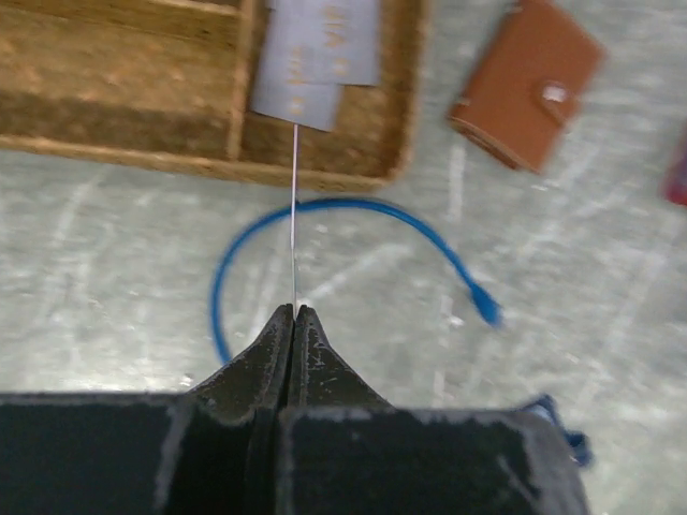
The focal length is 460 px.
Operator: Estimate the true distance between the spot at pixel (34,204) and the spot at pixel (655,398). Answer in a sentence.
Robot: The direct distance between the spot at pixel (34,204) and the spot at pixel (655,398) works out to 51.3 centimetres.
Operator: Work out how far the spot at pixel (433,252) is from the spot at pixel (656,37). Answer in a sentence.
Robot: As the crow flies, the spot at pixel (433,252) to the spot at pixel (656,37) is 24.2 centimetres.
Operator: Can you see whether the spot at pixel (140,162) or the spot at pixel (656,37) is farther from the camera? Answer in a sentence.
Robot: Of the two, the spot at pixel (140,162) and the spot at pixel (656,37), the farther is the spot at pixel (656,37).
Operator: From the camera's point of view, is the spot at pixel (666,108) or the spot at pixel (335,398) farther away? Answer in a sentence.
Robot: Seen from the camera, of the spot at pixel (335,398) and the spot at pixel (666,108) the further one is the spot at pixel (666,108).
